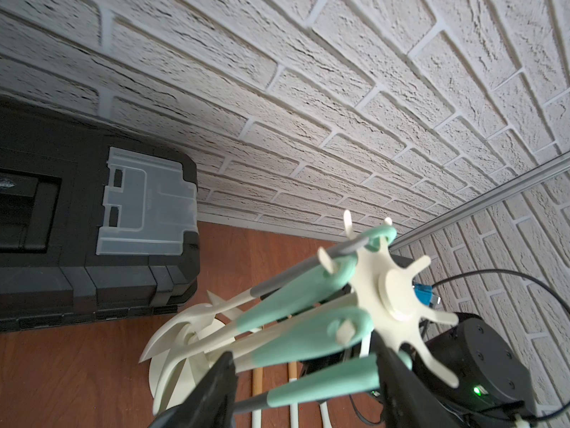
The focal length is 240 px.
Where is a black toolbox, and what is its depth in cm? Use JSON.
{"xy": [85, 232], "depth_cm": 24.6}
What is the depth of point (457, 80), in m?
0.362
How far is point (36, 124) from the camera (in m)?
0.263
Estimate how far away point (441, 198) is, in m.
0.696
